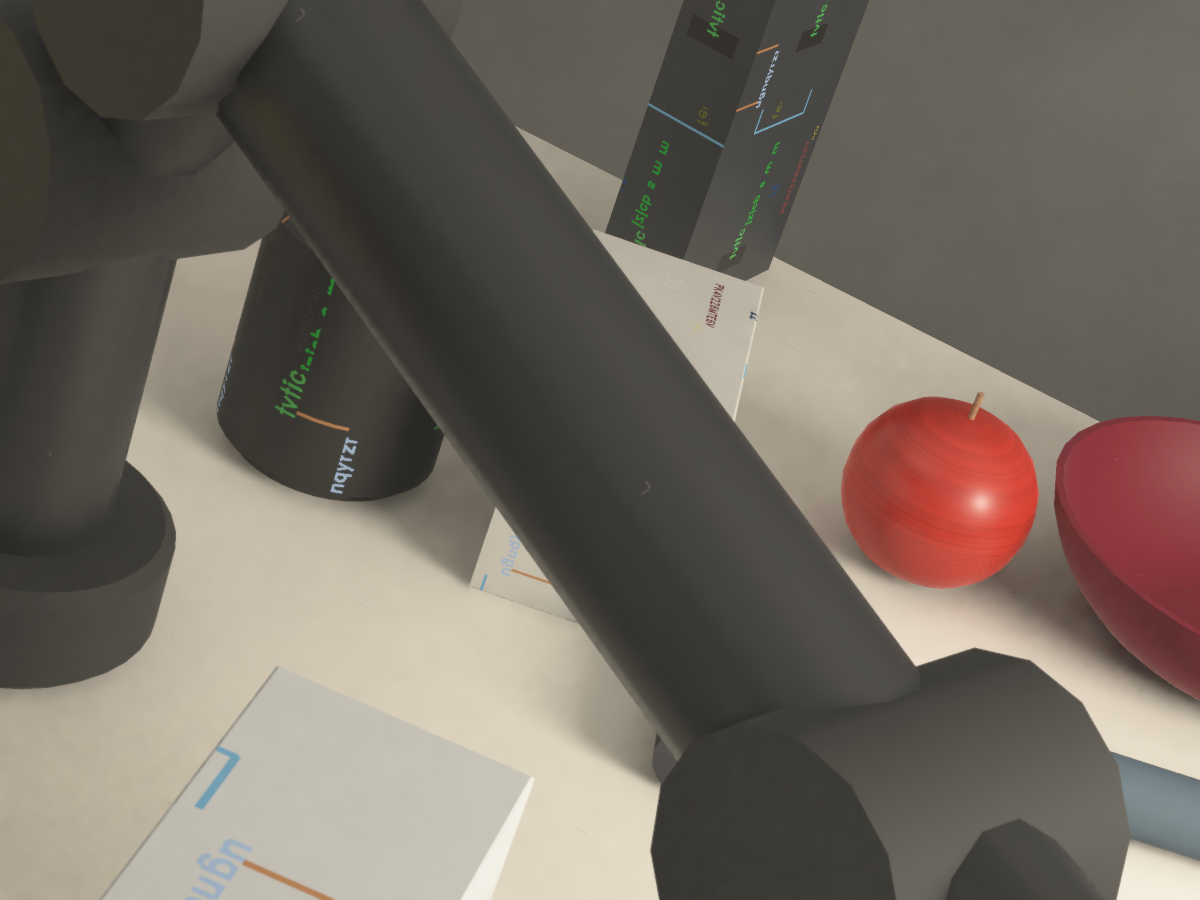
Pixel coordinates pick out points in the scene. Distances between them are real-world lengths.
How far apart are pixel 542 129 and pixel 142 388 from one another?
2.113ft

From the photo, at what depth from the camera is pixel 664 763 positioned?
89.9cm

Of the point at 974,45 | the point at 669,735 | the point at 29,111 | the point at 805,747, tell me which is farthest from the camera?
the point at 974,45

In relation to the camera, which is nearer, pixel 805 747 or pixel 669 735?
pixel 805 747

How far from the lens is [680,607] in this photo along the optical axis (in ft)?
2.217

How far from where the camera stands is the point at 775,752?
0.652m

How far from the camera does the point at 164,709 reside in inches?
34.07

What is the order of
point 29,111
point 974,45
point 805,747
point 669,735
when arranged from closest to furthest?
point 805,747
point 669,735
point 29,111
point 974,45

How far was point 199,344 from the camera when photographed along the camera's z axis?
41.08 inches

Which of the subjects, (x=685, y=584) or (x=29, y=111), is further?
(x=29, y=111)

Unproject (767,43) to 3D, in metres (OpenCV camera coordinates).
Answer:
(0.062, -0.151, 1.102)

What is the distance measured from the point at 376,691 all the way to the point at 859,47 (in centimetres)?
57.5

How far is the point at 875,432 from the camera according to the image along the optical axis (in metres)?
1.032

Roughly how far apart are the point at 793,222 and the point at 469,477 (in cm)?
44.4

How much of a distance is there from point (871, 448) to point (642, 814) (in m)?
0.194

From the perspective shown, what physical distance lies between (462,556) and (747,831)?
1.085 ft

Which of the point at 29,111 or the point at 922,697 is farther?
the point at 29,111

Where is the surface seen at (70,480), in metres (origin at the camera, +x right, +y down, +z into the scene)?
(-0.150, 0.009, 0.839)

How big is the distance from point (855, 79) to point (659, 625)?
74.6 cm

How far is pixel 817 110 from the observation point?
3.869ft

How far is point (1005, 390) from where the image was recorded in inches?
47.21

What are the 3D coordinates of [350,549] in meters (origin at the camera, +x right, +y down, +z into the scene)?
(-0.081, 0.032, 0.964)

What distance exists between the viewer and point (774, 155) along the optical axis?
3.825 feet
